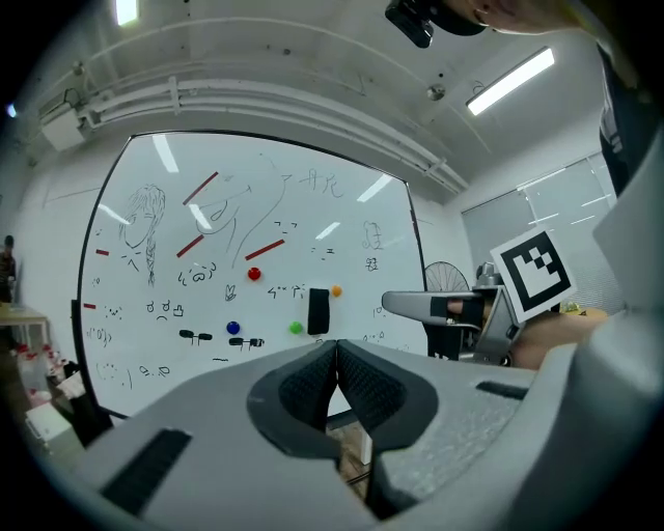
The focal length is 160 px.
**Question:** What's the depth to point (404, 361)? Roughly is fine.
**Answer:** about 3 inches

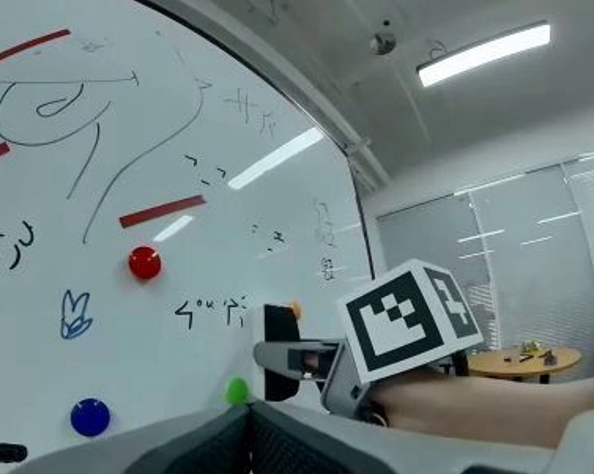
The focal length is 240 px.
**Question:** What's the depth to point (363, 337)? Roughly is fine.
**Answer:** about 6 inches

